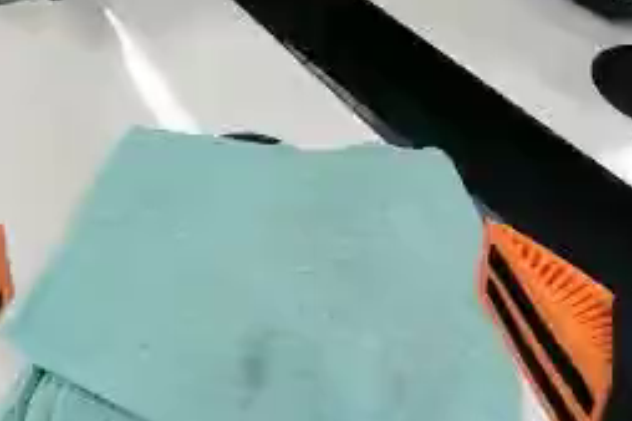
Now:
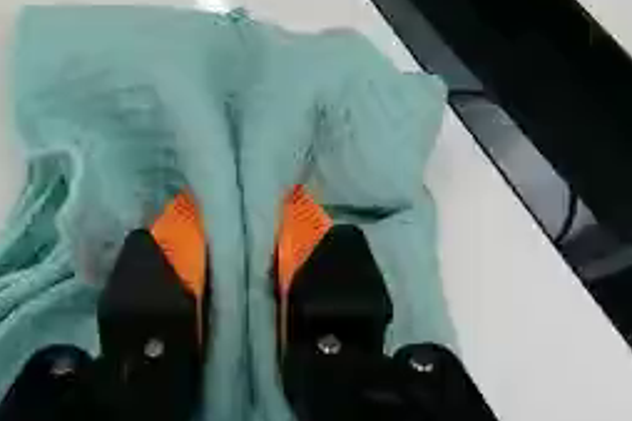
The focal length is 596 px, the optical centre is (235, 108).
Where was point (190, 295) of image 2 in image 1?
moved
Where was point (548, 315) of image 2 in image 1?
hidden
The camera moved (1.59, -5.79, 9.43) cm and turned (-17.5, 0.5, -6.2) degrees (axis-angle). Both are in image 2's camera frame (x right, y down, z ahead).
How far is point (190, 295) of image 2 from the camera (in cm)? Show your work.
Match in image 1: it moved, so can't triangulate
Depth by eye ~ 12.7 cm
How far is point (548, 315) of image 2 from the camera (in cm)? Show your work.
Match in image 1: hidden, so can't triangulate
Depth by eye ~ 22.4 cm
